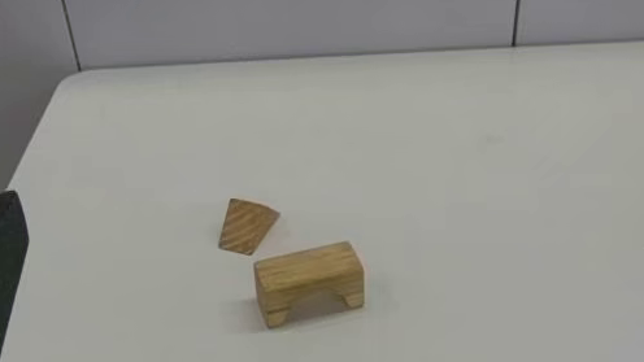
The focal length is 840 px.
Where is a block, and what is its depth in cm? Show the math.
Pixel: (316, 270)
Edges: (257, 296), (362, 271)
Span in the image = sqrt((362 - 257)^2 + (296 - 271)^2) = 108 px
Actual span ≈ 6.2 cm
Distance = focal length * actual span / span in the image = 840 * 6.2 / 108 = 48.2 cm
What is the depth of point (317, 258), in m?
0.492
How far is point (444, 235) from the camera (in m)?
0.550
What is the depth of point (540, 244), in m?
0.536
